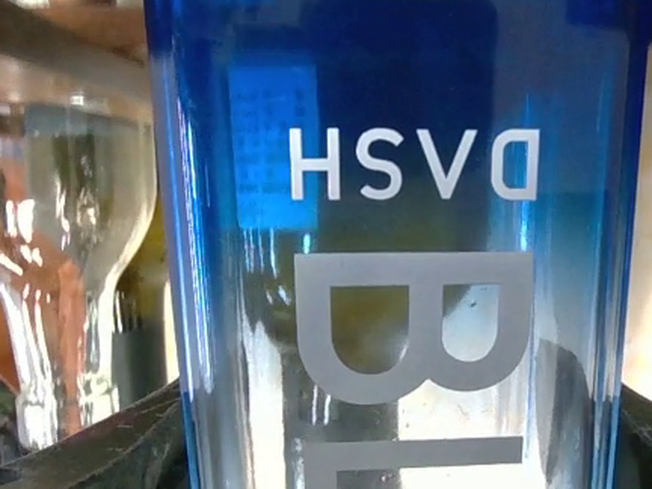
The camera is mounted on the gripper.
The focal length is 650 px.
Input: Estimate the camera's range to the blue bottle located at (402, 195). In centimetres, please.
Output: 7.7
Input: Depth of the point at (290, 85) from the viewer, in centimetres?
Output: 7.5
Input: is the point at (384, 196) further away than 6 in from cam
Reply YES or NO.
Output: NO.
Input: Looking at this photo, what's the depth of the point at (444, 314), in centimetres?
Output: 7.9
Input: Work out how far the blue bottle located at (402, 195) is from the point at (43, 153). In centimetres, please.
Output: 15.2
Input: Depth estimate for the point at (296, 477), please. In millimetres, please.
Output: 85
